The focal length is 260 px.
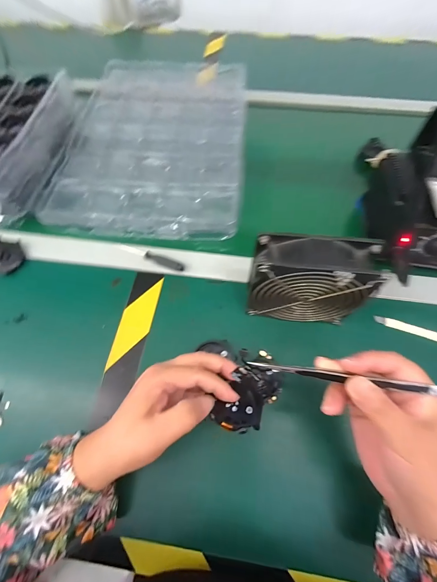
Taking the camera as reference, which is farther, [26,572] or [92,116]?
[92,116]

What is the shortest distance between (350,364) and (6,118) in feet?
2.08

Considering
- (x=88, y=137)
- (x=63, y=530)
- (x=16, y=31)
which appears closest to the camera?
(x=63, y=530)

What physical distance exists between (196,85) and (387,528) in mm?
744

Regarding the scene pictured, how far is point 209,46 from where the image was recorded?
70.2 cm

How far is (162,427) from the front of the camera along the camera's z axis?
0.19 metres

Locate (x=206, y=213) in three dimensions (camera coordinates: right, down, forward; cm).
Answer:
(-1.9, -12.0, 40.6)

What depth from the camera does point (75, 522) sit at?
0.20 metres

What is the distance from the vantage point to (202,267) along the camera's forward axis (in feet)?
1.20

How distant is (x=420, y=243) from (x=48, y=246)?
0.53 m

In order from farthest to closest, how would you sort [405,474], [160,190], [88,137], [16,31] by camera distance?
[16,31] > [88,137] > [160,190] > [405,474]

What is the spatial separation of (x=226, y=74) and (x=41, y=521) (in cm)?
76.5

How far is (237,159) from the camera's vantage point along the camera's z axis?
451mm

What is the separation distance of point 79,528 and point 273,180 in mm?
673

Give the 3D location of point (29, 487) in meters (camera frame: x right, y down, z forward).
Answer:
(-0.140, 0.145, 0.194)

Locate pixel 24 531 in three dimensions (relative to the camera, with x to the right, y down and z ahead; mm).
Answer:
(-136, 169, 184)

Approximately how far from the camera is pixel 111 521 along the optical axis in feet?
0.75

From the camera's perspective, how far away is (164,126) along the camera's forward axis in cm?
51.1

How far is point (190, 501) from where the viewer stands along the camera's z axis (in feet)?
1.12

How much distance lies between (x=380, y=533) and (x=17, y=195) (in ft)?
1.91

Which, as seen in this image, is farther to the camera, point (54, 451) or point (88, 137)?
point (88, 137)

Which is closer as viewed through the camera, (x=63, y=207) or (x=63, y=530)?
(x=63, y=530)

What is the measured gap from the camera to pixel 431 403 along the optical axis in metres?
0.18
